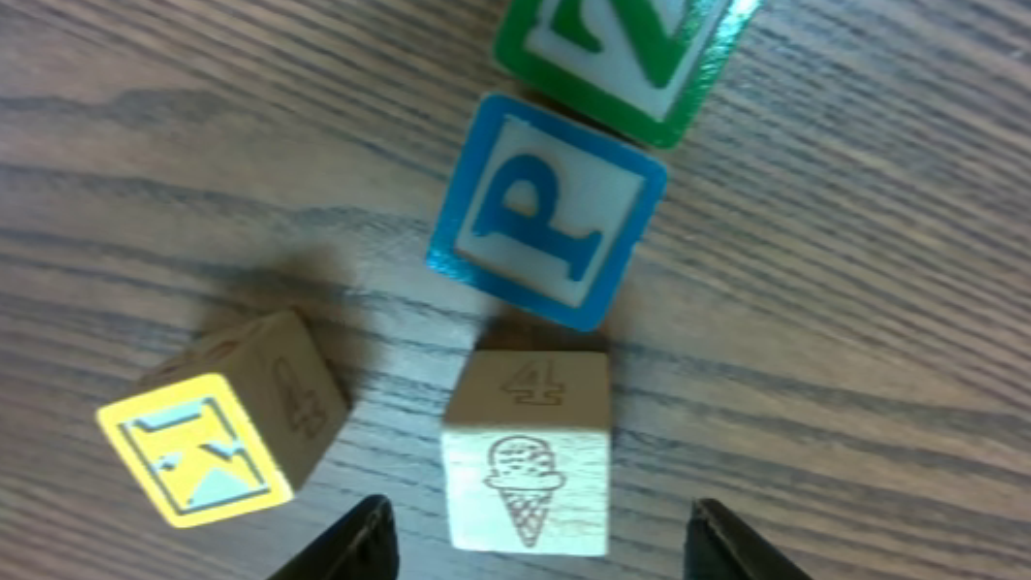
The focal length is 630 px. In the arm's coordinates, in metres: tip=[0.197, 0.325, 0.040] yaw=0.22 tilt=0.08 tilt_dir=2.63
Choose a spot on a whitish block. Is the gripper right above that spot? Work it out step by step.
Whitish block: at (528, 419)
Spot straight below the gripper: (542, 458)
Error right in the picture: about -0.003 m
Error up in the picture: about 0.007 m
Picture right, in the arm's axes = (cos(yaw), sin(yaw)) = (cos(0.22), sin(0.22)) = (0.976, 0.218)
Picture up, in the arm's axes = (-sin(yaw), cos(yaw)) = (-0.218, 0.976)
Move = error right * picture right + error up * picture up = -0.003 * (0.976, 0.218) + 0.007 * (-0.218, 0.976) = (-0.004, 0.006) m
New position = tip + move = (0.197, 0.325) + (-0.004, 0.006) = (0.193, 0.331) m
Length of the move = sqrt((-0.004)^2 + 0.006^2) = 0.007 m
Lined up (within 0.02 m)? 0.007 < 0.02, so yes
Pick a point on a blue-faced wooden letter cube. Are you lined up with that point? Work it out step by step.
Blue-faced wooden letter cube: at (557, 189)
Spot straight below the gripper: (542, 458)
Error right in the picture: about 0.002 m
Error up in the picture: about 0.049 m
Picture right, in the arm's axes = (cos(yaw), sin(yaw)) = (cos(0.22), sin(0.22)) = (0.976, 0.218)
Picture up, in the arm's axes = (-sin(yaw), cos(yaw)) = (-0.218, 0.976)
Move = error right * picture right + error up * picture up = 0.002 * (0.976, 0.218) + 0.049 * (-0.218, 0.976) = (-0.009, 0.048) m
New position = tip + move = (0.197, 0.325) + (-0.009, 0.048) = (0.188, 0.373) m
Length of the move = sqrt((-0.009)^2 + 0.048^2) = 0.049 m
Lined up (within 0.02 m)? 0.049 >= 0.02, so no
